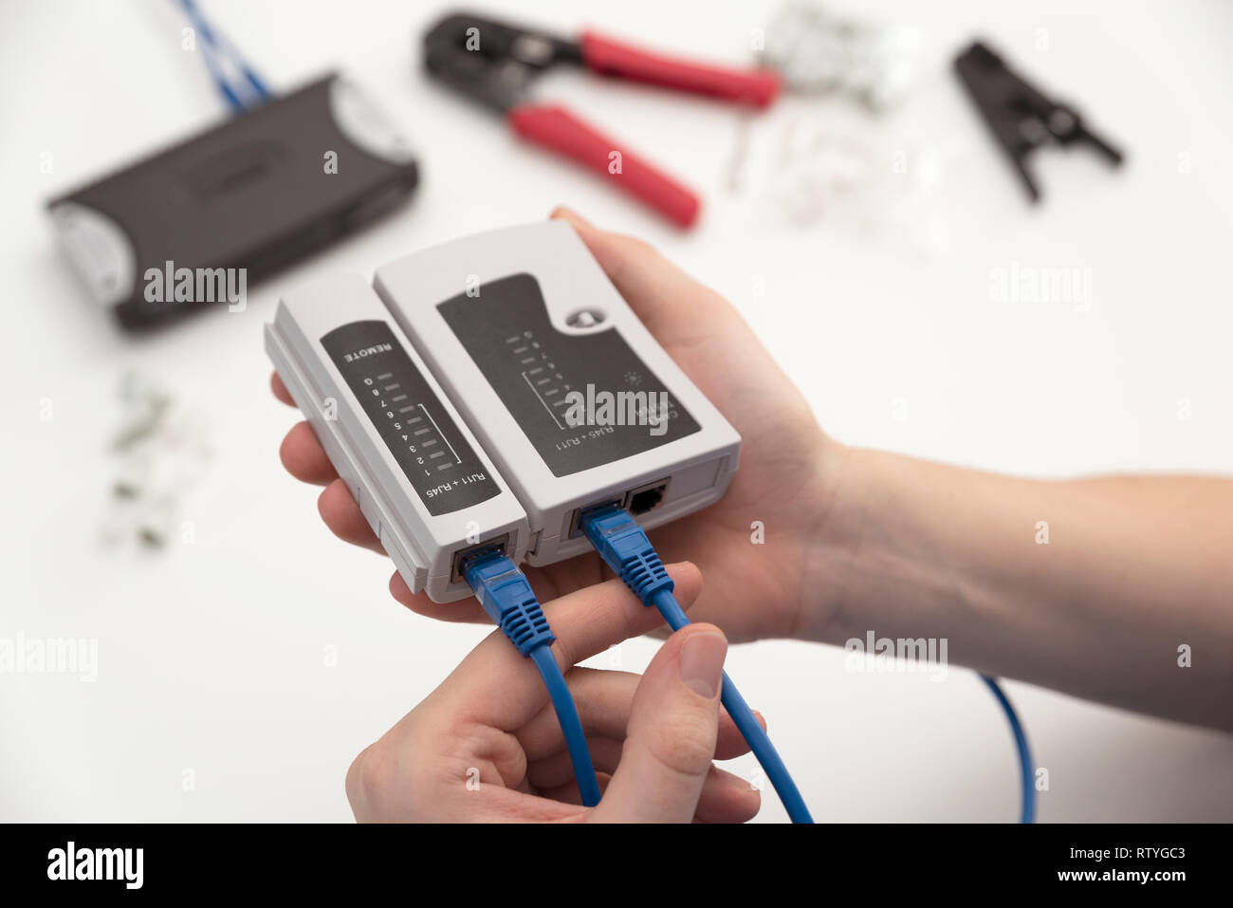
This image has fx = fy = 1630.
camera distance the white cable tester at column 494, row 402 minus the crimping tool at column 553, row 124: -8.0 inches.
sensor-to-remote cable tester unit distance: 19.1 inches.
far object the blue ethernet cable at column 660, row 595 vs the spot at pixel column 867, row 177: The spot at pixel column 867, row 177.
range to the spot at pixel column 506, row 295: 20.9 inches.
